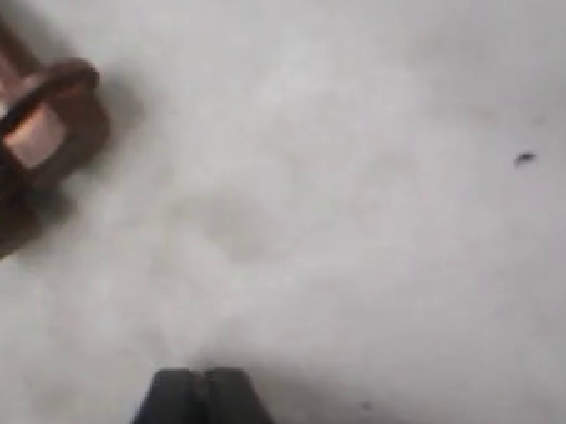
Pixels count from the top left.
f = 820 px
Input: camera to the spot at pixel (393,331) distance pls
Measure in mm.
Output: 118 millimetres
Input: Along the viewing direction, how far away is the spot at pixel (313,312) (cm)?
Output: 12.0 centimetres
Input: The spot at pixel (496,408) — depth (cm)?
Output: 11.8 centimetres
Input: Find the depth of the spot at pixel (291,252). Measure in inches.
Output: 4.7 inches
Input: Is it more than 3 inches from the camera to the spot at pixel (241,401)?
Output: Yes
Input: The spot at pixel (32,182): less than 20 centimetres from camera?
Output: Yes
